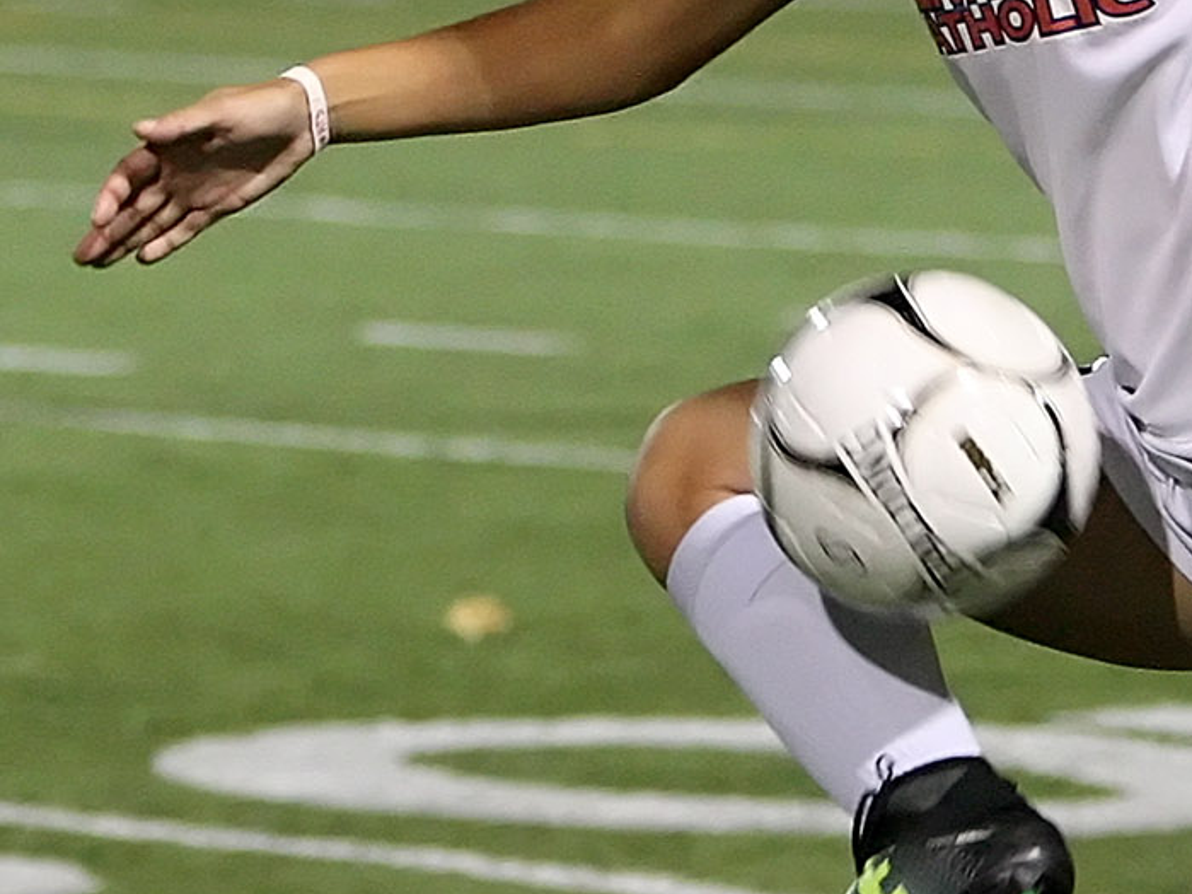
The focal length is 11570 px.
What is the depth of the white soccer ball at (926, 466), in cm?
885.2
